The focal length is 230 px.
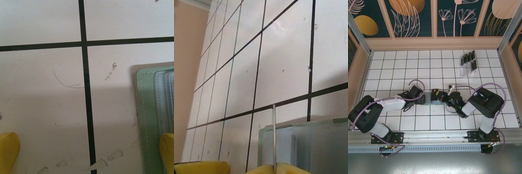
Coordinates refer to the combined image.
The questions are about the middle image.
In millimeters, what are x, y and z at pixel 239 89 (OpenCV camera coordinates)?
(-29, 3, 317)

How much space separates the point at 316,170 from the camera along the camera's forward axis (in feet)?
0.424

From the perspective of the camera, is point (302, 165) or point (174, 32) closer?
point (302, 165)

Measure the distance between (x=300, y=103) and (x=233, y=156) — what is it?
0.450 feet

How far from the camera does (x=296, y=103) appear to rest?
186 mm

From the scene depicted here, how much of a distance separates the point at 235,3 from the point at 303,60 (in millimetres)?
294

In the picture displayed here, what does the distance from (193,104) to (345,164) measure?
0.537 m

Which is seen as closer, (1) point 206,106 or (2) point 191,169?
(2) point 191,169

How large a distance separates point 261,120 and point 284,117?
1.73 inches

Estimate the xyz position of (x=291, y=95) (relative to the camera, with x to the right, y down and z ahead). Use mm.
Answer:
(25, 7, 195)

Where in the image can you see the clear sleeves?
[329,148]

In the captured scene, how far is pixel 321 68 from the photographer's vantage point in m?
0.167

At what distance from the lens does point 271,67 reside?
0.242 metres

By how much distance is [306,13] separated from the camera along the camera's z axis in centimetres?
20.2

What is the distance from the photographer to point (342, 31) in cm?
15.5

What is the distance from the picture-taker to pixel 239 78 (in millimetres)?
324

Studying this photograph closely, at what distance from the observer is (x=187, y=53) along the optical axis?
71.8 centimetres

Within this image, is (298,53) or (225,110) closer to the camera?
(298,53)
